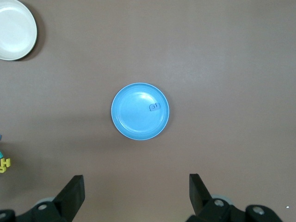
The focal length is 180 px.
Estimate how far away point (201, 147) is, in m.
0.643
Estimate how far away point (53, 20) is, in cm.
60.0
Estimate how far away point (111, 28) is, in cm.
60.0
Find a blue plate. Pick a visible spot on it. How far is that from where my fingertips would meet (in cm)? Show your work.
Where the fingertips would meet: pixel (137, 177), depth ≈ 16.4 cm
Blue plate: pixel (134, 116), depth ≈ 62.8 cm
Forward = object depth - fingertip depth = 62.8 - 16.4 = 46.4 cm
Right of the fingertips ≈ -4.0 cm
Down from the fingertips ≈ -4.4 cm
Total distance = sqrt(forward^2 + right^2 + down^2) = sqrt(46.4^2 + (-4.0)^2 + (-4.4)^2) = 46.8 cm
